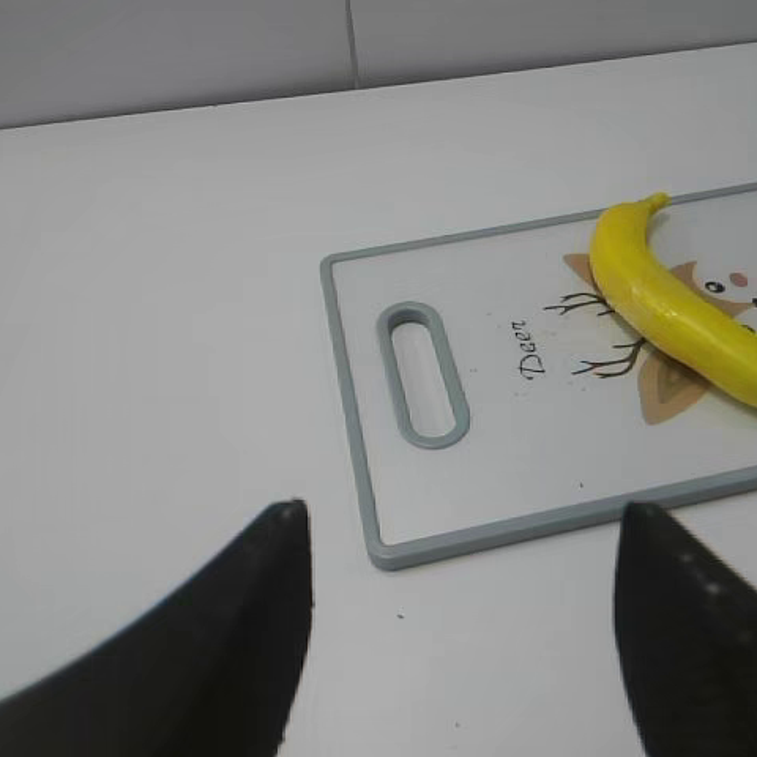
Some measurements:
The banana - right of the hand or not?
[1] No
[2] Yes
Answer: 2
What's the approach-axis offset to the cutting board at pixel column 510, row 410 from the fingertips?
[1] 11.6 inches
[2] 6.7 inches
Answer: 1
Quick one: depth of the banana?
[1] 17.3 inches
[2] 24.8 inches
Answer: 1
Which direction and how far sideways to align the fingertips with the cutting board?
[1] left by 1.2 inches
[2] right by 1.2 inches
Answer: 2
